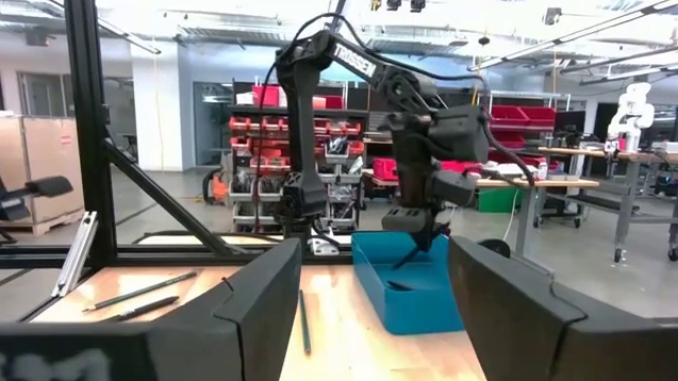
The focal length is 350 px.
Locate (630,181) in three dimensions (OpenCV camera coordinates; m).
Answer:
(2.558, -0.080, 2.979)

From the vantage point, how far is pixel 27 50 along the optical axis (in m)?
4.330

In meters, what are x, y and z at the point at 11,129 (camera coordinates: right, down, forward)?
(-2.848, -0.532, 2.983)

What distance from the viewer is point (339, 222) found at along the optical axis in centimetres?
245.4

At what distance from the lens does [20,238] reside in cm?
304.6

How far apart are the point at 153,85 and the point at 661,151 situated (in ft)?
20.069

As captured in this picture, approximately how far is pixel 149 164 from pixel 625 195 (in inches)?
228.74

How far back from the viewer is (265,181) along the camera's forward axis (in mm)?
2343

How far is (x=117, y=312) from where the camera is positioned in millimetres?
483

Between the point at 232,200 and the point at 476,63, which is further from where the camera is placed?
the point at 476,63

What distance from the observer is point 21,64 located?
14.286ft

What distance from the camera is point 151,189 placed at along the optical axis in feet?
2.021

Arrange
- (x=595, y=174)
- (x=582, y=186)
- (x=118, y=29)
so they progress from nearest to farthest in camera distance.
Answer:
(x=582, y=186), (x=595, y=174), (x=118, y=29)

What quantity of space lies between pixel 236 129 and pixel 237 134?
46 millimetres

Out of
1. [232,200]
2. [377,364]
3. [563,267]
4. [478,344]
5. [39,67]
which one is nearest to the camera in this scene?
[478,344]

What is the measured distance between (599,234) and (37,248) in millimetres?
4736

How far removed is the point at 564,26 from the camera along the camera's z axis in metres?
4.723

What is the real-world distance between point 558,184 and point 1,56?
631.4 centimetres

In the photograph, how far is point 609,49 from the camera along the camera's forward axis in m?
5.059

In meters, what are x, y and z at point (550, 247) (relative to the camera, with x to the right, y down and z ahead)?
(2.089, 0.561, 3.361)

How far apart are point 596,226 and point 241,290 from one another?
518.3 cm

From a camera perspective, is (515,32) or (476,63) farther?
(476,63)

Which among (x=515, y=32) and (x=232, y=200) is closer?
(x=232, y=200)
